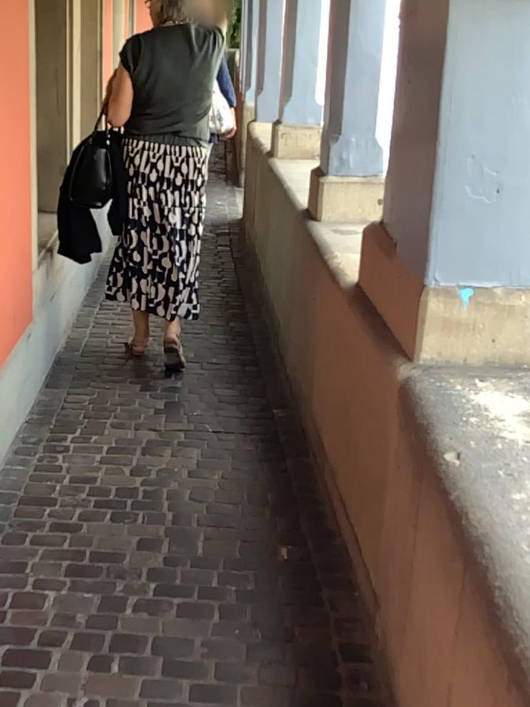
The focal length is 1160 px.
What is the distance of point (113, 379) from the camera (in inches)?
185

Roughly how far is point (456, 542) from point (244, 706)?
2.50ft

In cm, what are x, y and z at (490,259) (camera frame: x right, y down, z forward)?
(52, -22, 275)

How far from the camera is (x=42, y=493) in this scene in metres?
3.57

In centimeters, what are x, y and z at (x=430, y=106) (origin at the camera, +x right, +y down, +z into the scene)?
(36, -54, 261)

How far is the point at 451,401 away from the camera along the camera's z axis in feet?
8.09

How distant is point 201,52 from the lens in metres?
4.72

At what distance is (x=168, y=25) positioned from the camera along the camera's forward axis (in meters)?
4.71

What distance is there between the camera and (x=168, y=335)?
4829 millimetres

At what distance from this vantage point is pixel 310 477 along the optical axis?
379 cm

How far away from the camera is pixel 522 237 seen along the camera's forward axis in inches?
108

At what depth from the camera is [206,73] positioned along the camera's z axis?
475cm

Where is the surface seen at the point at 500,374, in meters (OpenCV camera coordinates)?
(0.54, 0.05, 2.70)
